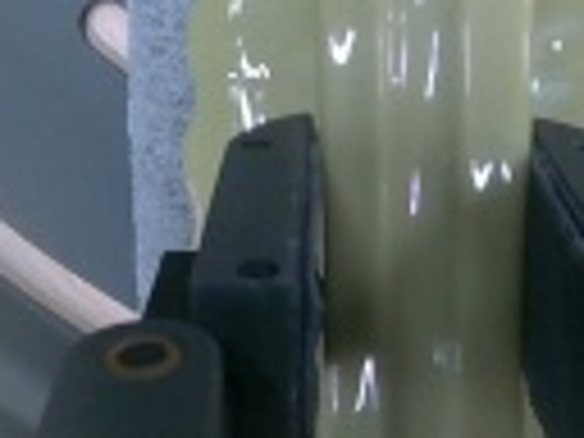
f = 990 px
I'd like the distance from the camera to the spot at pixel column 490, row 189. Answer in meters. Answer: It's 0.096m away.
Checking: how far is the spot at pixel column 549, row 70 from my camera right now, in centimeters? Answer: Close to 11.5cm.
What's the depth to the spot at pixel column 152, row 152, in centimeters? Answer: I'd say 15.6cm.
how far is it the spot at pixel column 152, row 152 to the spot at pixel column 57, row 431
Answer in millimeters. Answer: 95mm
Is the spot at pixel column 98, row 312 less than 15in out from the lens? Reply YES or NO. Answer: YES
